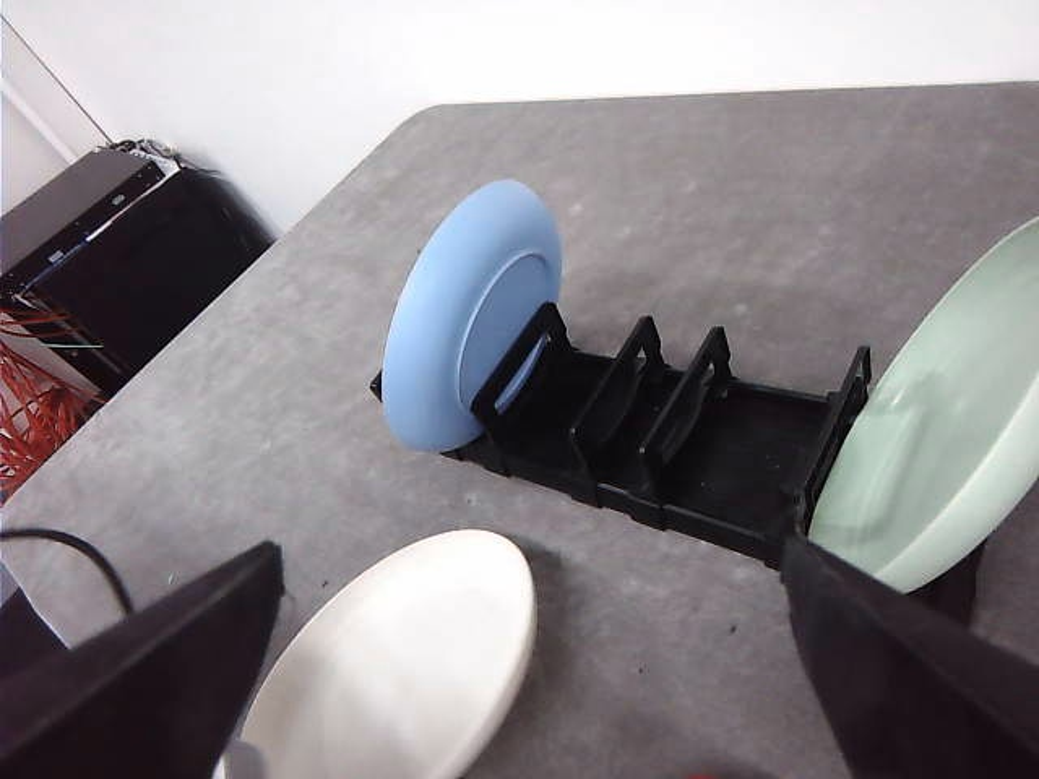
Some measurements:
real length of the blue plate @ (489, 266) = 18.3 cm
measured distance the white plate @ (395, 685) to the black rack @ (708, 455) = 24.6 cm
